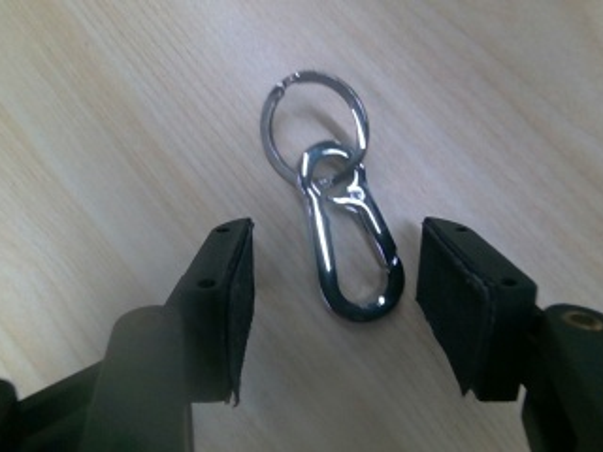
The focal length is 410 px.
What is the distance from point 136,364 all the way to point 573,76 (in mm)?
129

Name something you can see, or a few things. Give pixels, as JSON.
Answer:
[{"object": "key ring", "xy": [336, 230]}]

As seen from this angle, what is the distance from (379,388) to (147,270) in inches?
2.87

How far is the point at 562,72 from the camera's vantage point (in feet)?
0.371

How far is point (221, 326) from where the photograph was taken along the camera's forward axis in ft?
0.226

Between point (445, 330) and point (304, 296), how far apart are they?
0.042 m

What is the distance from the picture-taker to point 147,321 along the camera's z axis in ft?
0.218

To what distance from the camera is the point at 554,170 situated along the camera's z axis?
113mm

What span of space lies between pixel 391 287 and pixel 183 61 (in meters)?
0.087

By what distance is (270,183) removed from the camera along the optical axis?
4.53 inches

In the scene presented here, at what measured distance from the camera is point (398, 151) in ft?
0.375

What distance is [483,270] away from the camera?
0.072 metres

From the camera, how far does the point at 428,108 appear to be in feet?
0.374

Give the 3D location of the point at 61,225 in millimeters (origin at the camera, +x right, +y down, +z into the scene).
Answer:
(-69, 0, 117)

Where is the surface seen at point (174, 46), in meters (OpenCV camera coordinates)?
(-0.036, -0.052, 0.117)
